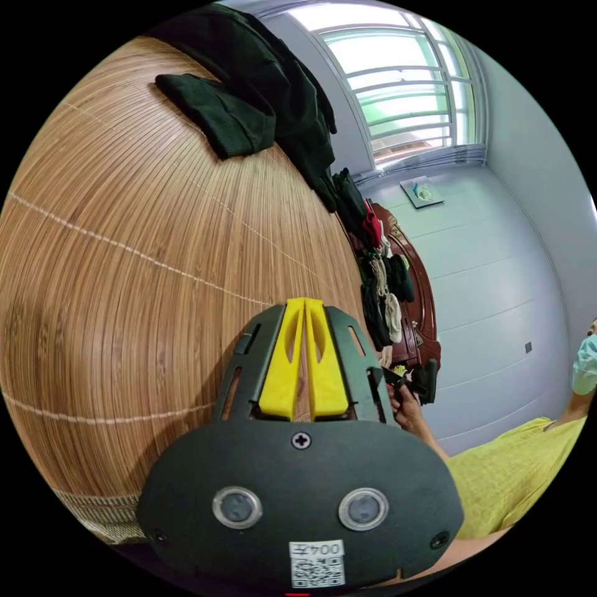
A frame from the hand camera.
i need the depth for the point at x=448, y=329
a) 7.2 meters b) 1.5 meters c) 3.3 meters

b)

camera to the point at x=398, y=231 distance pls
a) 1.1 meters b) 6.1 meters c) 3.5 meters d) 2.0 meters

d)

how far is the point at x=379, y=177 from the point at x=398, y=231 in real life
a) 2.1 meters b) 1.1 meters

b)

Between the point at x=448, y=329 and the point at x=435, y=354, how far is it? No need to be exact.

0.3 meters.

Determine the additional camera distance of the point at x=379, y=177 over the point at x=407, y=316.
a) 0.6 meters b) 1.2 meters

a)

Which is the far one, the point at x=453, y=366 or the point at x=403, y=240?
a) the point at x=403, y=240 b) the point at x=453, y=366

a)

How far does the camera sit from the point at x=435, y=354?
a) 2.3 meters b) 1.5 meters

b)

